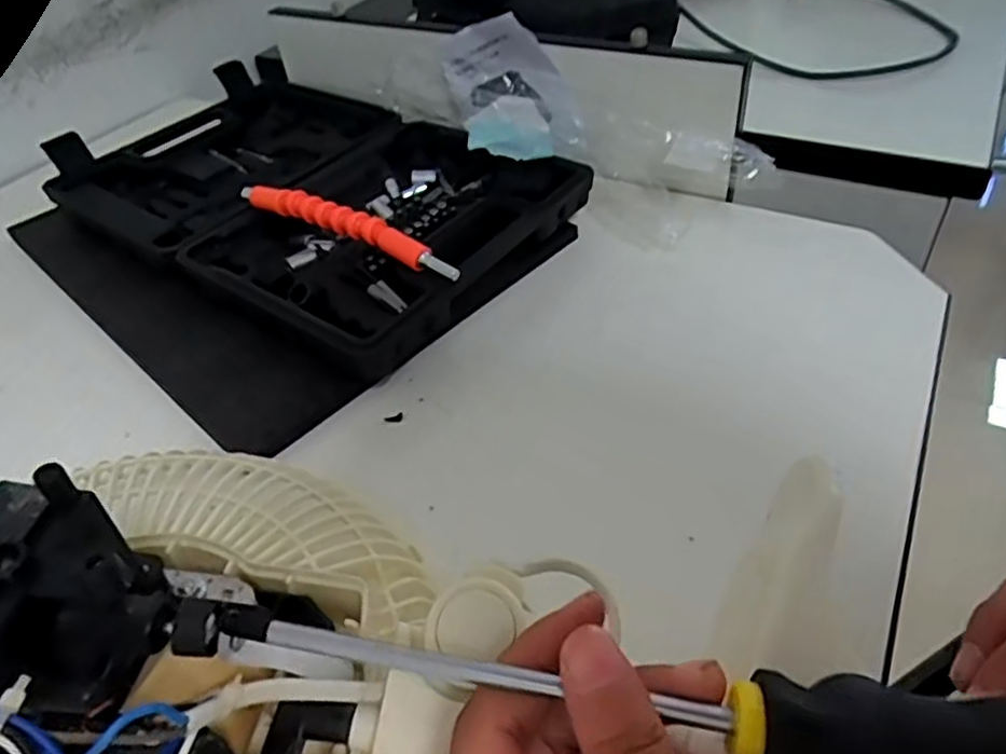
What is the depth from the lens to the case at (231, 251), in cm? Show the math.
Edge pixels: (211, 440), (589, 166)
Real span across the view ≈ 31.9 cm
Span in pixels = √((589 - 211)² + (440 - 166)²) = 467 px
Focal length ≈ 700 px
Depth = focal length · real span / span in pixels = 700 · 31.9 / 467 = 47.8 cm
